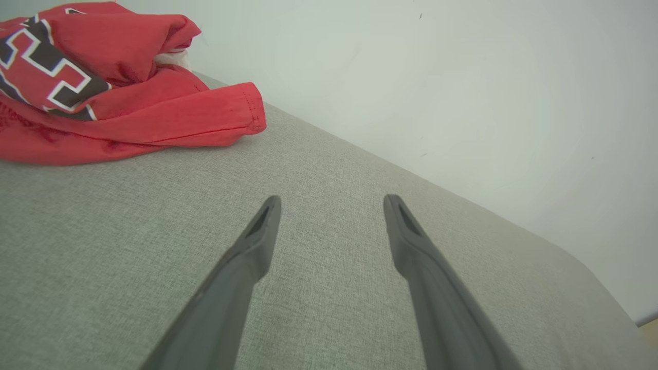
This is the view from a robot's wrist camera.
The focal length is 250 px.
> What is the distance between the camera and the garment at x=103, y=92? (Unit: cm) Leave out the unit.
19.6
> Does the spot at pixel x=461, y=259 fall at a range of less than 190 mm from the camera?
No
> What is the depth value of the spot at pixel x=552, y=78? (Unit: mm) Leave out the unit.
540
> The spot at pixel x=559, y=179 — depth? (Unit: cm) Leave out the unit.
65.6
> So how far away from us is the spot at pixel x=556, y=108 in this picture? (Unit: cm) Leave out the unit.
57.0
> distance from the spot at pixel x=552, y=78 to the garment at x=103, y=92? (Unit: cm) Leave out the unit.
78.7
